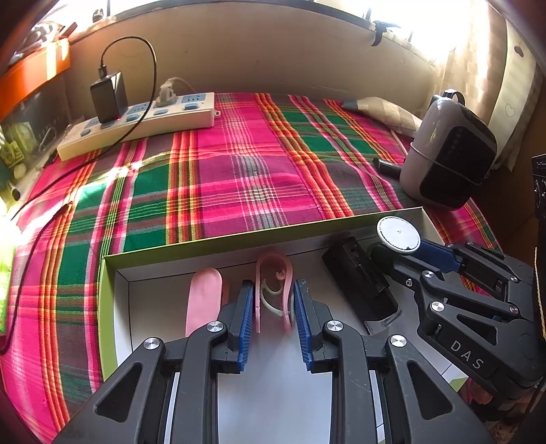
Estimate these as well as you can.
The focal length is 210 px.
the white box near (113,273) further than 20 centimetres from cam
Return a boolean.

false

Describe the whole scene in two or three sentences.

A black robotic gripper reaches into an open, light-coloured box that holds a few small pink, black and white objects. The box sits on a brightly coloured plaid cloth. Behind it are a white power strip with a black plug and cord, and a dark rounded device on the right.

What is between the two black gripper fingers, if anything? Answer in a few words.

A pink, rounded, elongated object.

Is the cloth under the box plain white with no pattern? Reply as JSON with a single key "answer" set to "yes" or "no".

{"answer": "no"}

